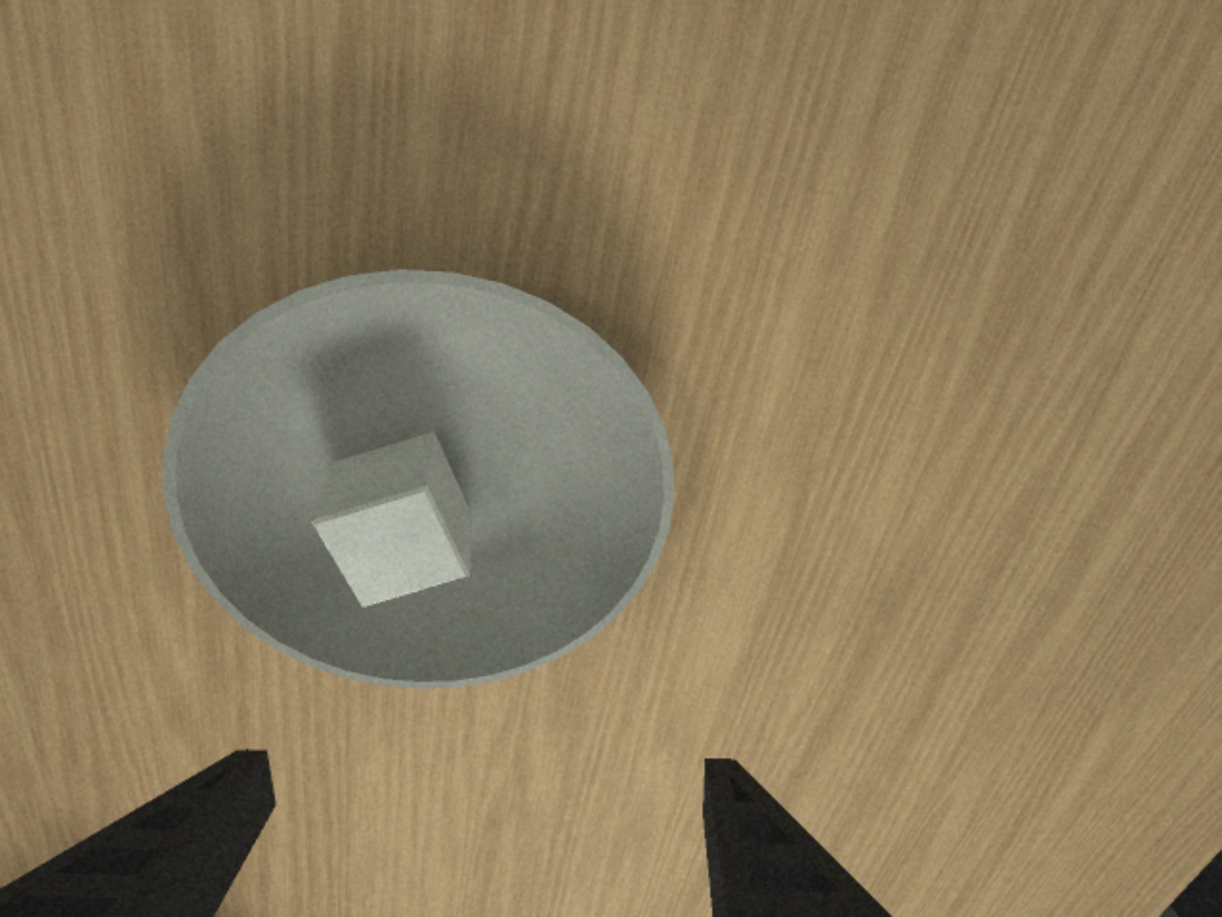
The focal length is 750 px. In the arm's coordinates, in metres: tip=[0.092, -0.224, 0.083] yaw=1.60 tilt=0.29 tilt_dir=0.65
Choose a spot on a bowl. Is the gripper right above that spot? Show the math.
Bowl: at (503, 432)
Spot straight below the gripper: (488, 403)
Error right in the picture: about 0.003 m
Error up in the picture: about -0.010 m
Picture right, in the arm's axes = (cos(yaw), sin(yaw)) = (cos(1.60), sin(1.60)) = (-0.029, 1.000)
Picture up, in the arm's axes = (-sin(yaw), cos(yaw)) = (-1.000, -0.029)
Move = error right * picture right + error up * picture up = 0.003 * (-0.029, 1.000) + (-0.010) * (-1.000, -0.029) = (0.010, 0.003) m
Goal = tip + move = (0.092, -0.224) + (0.010, 0.003) = (0.102, -0.221) m
Distance to move = sqrt(0.010^2 + 0.003^2) = 0.010 m
Lined up (within 0.02 m)? 0.010 < 0.02, so yes
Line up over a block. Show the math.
Block: at (396, 520)
Spot straight below the gripper: (488, 403)
Error right in the picture: about -0.025 m
Error up in the picture: about -0.016 m
Picture right, in the arm's axes = (cos(yaw), sin(yaw)) = (cos(1.60), sin(1.60)) = (-0.029, 1.000)
Picture up, in the arm's axes = (-sin(yaw), cos(yaw)) = (-1.000, -0.029)
Move = error right * picture right + error up * picture up = -0.025 * (-0.029, 1.000) + (-0.016) * (-1.000, -0.029) = (0.017, -0.025) m
Goal = tip + move = (0.092, -0.224) + (0.017, -0.025) = (0.109, -0.249) m
Distance to move = sqrt(0.017^2 + (-0.025)^2) = 0.030 m
Already lined up (within 0.02 m)? 0.030 >= 0.02, so no
